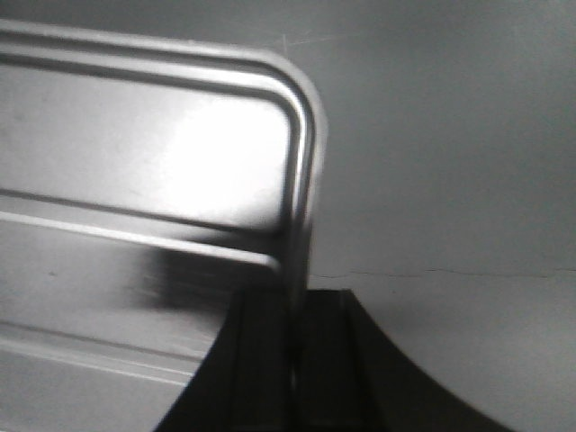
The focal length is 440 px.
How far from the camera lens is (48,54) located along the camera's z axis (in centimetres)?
11.8

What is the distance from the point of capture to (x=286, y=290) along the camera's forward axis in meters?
0.114

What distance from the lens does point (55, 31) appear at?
0.114 meters

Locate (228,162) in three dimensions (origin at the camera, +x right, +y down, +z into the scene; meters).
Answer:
(-0.016, -0.011, 0.122)

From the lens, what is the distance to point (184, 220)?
0.419 ft

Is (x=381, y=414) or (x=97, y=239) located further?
(x=97, y=239)

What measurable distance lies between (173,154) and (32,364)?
8.8 cm

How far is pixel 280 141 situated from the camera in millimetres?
120

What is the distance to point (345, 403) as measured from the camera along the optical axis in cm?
7.7

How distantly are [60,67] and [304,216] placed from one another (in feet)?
0.254

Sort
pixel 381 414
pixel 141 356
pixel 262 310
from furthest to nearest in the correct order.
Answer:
1. pixel 141 356
2. pixel 262 310
3. pixel 381 414

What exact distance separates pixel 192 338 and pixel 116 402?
0.040 metres

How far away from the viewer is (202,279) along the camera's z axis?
0.416ft

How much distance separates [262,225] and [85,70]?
0.209 ft

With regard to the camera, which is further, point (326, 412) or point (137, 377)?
point (137, 377)

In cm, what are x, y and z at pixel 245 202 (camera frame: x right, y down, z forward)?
(-1.2, 0.0, 12.4)

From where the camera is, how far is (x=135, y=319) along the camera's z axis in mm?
137

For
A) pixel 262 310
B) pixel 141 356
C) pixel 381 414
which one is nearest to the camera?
pixel 381 414

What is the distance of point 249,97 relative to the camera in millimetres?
117

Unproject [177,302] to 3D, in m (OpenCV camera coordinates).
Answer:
(-0.032, 0.030, 0.132)

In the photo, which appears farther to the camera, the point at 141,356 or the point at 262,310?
the point at 141,356

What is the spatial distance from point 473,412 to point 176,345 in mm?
95
